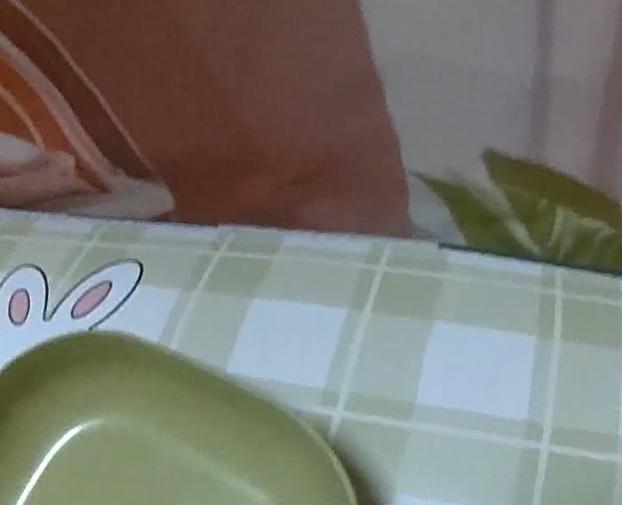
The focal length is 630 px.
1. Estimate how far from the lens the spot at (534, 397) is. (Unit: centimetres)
19.2
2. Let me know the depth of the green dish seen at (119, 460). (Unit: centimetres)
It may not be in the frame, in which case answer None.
17.9
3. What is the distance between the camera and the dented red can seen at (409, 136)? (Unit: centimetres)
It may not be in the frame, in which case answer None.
None
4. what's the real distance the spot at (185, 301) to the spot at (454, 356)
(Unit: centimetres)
10.2
